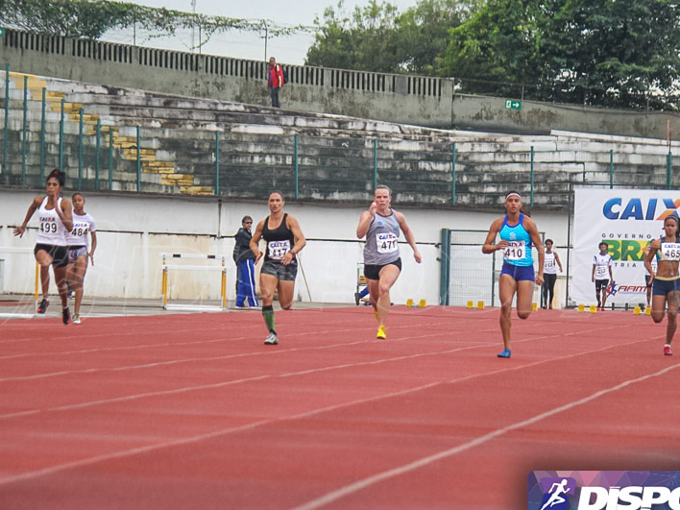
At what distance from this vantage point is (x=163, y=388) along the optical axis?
10.6 m

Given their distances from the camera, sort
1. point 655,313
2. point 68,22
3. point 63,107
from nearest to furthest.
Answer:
1. point 655,313
2. point 63,107
3. point 68,22

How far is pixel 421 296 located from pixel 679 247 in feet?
61.1

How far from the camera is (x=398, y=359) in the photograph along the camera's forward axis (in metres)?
14.3

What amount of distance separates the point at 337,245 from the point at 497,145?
8.98m

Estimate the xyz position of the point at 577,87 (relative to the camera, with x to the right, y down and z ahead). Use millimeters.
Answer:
(11693, -8223, 59156)

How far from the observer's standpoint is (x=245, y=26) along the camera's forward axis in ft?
165

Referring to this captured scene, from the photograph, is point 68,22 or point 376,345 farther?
point 68,22

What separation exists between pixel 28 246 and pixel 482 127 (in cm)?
2356

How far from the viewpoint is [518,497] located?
5.78 m

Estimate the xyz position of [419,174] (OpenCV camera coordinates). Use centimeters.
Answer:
(245, -249, 3723)

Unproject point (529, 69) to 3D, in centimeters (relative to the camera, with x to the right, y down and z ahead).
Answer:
(969, -947, 6149)

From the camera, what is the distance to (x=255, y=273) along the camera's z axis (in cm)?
3243

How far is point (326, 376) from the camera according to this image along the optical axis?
11908 mm

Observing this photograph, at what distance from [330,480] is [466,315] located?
2154 cm

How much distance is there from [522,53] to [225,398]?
5368 cm

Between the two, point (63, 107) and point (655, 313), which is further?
point (63, 107)

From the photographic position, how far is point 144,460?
6.76m

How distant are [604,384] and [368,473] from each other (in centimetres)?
582

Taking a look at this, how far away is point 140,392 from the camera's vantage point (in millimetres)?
10270

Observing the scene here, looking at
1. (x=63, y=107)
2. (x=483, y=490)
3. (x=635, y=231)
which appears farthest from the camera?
(x=63, y=107)

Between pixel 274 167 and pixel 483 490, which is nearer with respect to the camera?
pixel 483 490

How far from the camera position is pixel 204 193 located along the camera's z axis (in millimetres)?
35141
